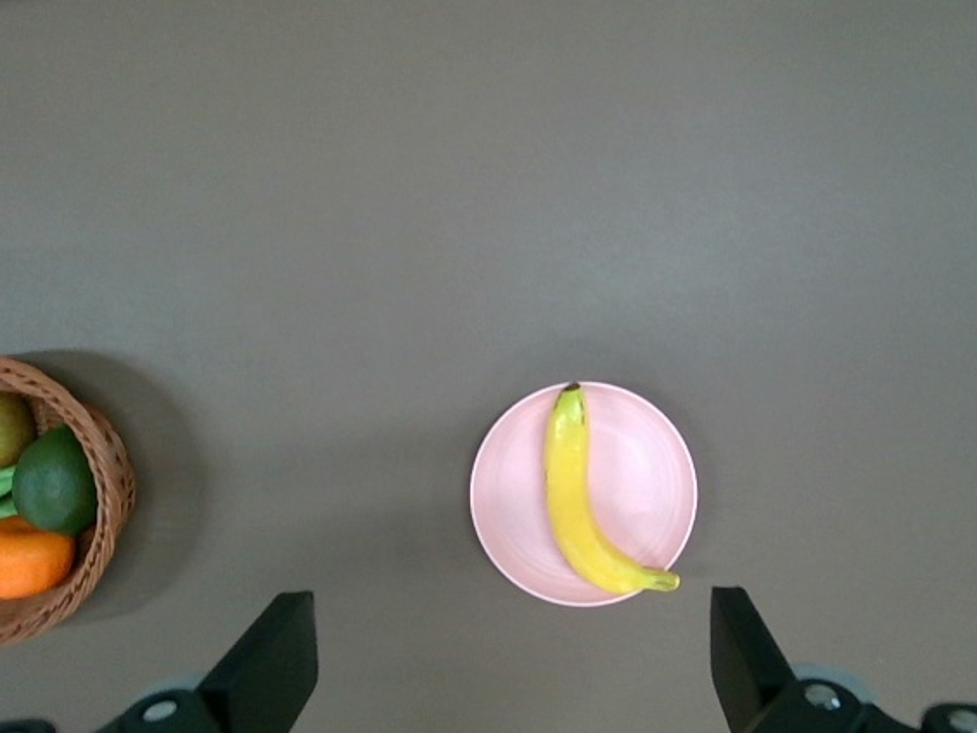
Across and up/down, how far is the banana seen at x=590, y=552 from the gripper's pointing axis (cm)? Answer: It's 4 centimeters right and 16 centimeters down in the gripper's frame.
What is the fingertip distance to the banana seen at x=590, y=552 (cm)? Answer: Estimated at 43 centimeters.
